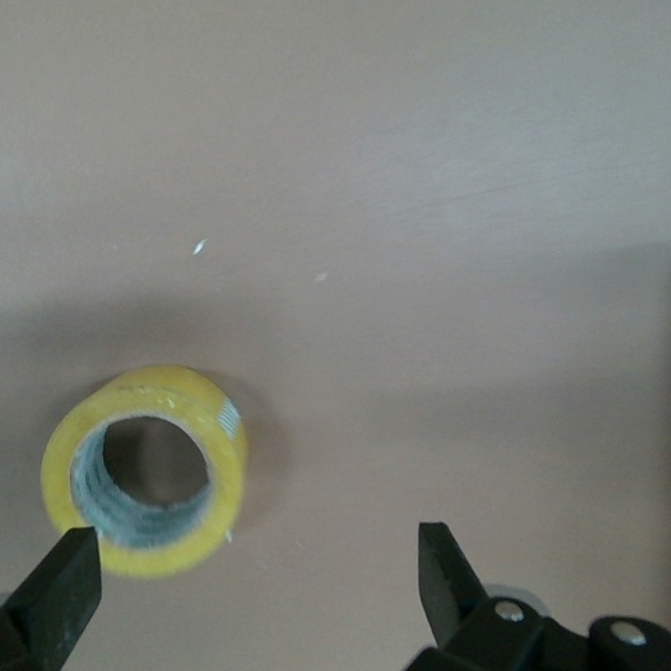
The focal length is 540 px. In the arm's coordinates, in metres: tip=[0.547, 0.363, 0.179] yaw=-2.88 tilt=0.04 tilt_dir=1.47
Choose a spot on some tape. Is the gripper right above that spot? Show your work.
Tape: pixel (147, 538)
Where the gripper would land: (278, 393)
Offset right in the picture ≈ -0.075 m
Offset up in the picture ≈ -0.075 m
Picture right, in the arm's axes = (cos(yaw), sin(yaw)) = (cos(-2.88), sin(-2.88)) = (-0.966, -0.259)
Picture up, in the arm's axes = (-sin(yaw), cos(yaw)) = (0.259, -0.966)
Move = offset right · picture right + offset up · picture up = -0.075 · (-0.966, -0.259) + (-0.075) · (0.259, -0.966) = (0.053, 0.092) m
Goal = tip + move = (0.547, 0.363) + (0.053, 0.092) = (0.600, 0.455) m
Length of the move = √(0.053² + 0.092²) = 0.106 m
Lined up (within 0.02 m)? 0.106 ≥ 0.02, so no
